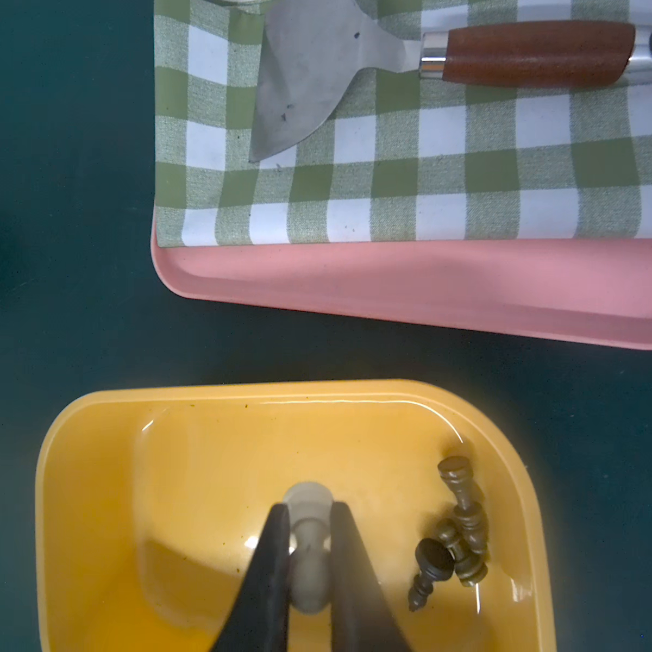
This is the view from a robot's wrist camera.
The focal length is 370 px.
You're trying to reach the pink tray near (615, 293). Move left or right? right
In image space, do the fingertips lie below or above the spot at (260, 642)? above
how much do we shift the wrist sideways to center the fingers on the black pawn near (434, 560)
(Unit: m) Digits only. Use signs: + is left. -0.070
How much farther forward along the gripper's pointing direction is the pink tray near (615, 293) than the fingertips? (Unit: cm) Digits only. 10.1
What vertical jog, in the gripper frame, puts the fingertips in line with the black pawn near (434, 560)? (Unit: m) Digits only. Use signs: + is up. -0.101
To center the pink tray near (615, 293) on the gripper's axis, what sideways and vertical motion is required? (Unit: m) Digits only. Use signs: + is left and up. -0.151, 0.020
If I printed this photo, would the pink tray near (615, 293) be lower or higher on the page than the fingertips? higher
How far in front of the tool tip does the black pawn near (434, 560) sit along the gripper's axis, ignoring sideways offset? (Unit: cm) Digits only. 5.6
